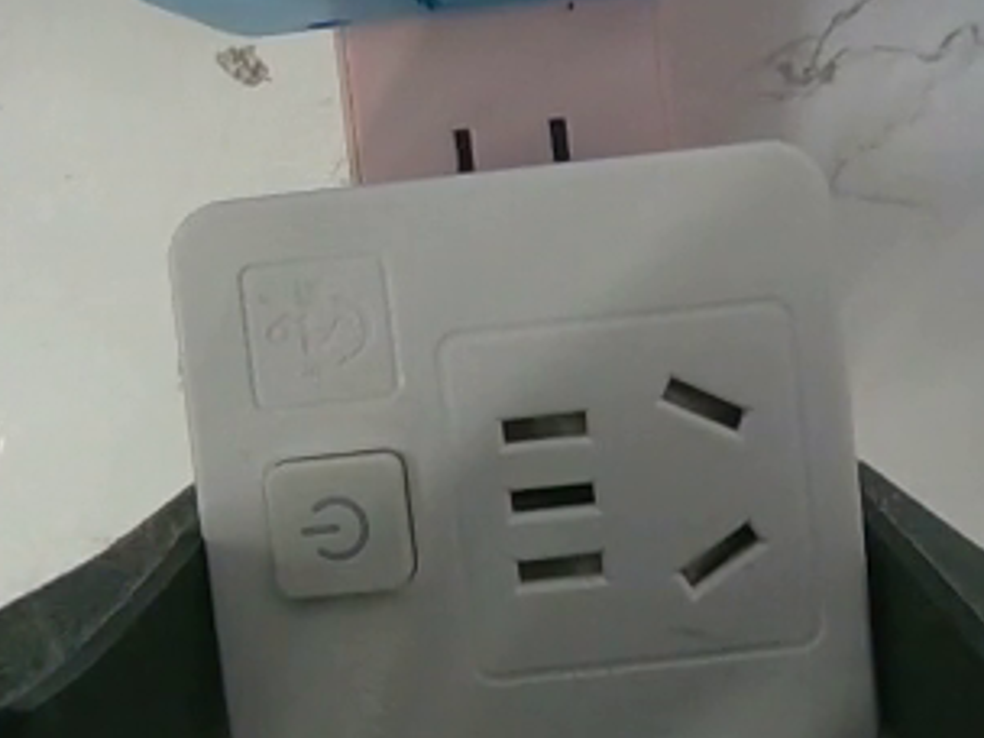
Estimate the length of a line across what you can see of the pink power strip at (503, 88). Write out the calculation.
Actual span ≈ 3.4 cm
Endpoints: (349, 108), (660, 68)
Span in pixels = √((660 - 349)² + (108 - 68)²) = 314 px
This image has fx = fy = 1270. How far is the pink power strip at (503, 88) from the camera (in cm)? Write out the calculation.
Distance from the camera = focal length × actual span / span in pixels = 1270 × 3.4 / 314 = 13.8 cm
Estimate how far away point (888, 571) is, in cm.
11.3
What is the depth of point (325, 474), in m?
0.112
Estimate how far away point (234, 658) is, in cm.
11.3
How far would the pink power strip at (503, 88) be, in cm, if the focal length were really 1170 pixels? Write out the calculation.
Distance from the camera = focal length × actual span / span in pixels = 1170 × 3.4 / 314 = 12.7 cm
